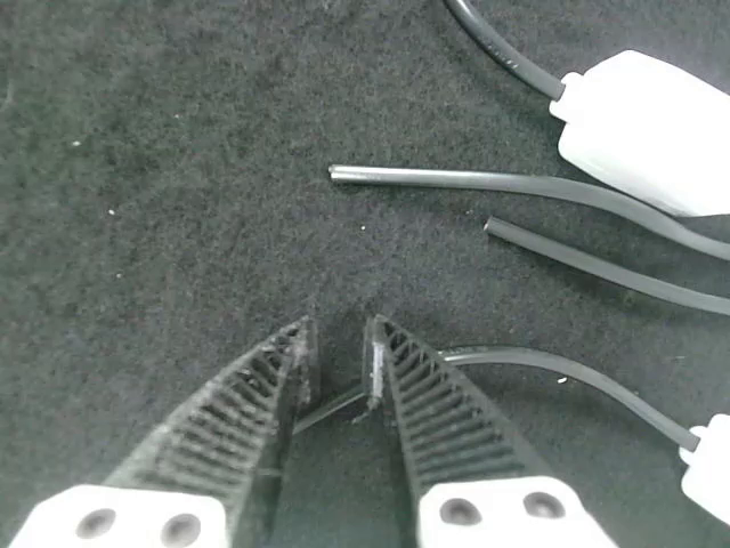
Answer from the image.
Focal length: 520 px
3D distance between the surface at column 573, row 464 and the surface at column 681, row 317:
2.3 in
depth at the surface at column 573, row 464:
6.5 in
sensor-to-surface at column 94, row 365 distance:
5.7 in
